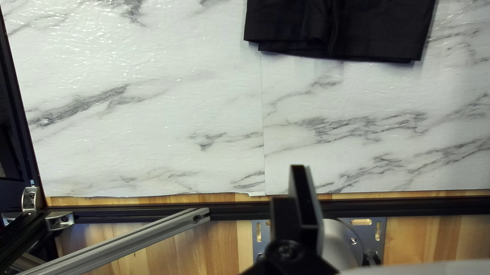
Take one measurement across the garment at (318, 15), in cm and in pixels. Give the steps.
Physical size: about 20.8 cm
Opposite edges: (246, 15), (431, 15)
Apparent size = 431 - 246 = 185 px
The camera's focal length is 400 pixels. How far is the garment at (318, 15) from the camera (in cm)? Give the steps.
Distance from the camera = focal length * physical size / apparent size = 400 * 20.8 / 185 = 45.0 cm
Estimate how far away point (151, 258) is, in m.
0.586
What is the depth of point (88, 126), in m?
0.514
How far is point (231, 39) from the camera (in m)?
0.474
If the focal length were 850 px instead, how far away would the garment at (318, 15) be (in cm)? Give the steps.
Distance from the camera = focal length * physical size / apparent size = 850 * 20.8 / 185 = 95.6 cm
